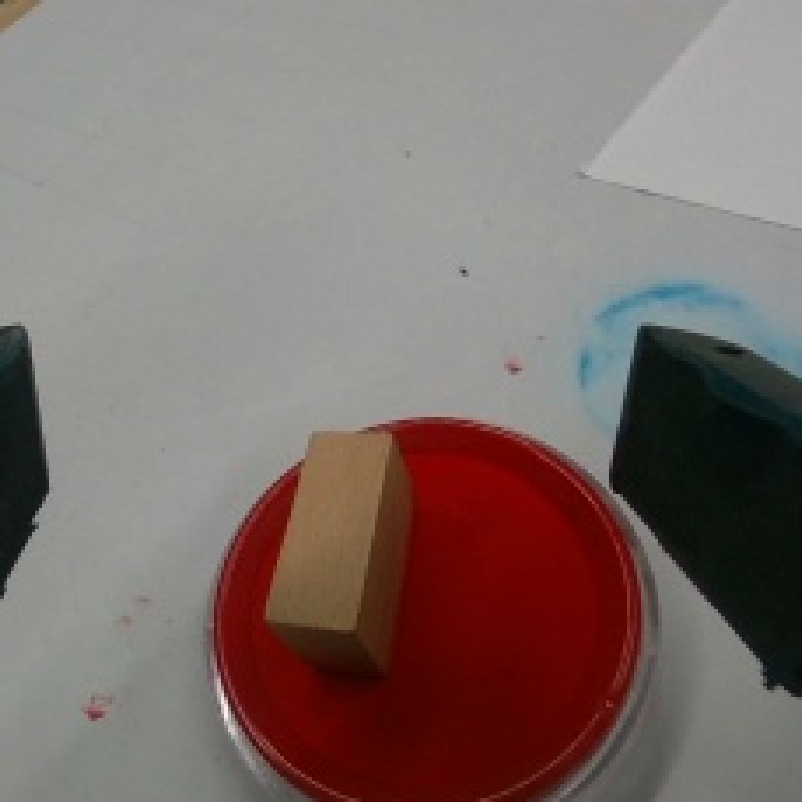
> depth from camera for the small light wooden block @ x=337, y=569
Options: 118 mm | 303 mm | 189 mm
118 mm
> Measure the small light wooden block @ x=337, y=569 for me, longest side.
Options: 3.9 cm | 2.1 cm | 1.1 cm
3.9 cm
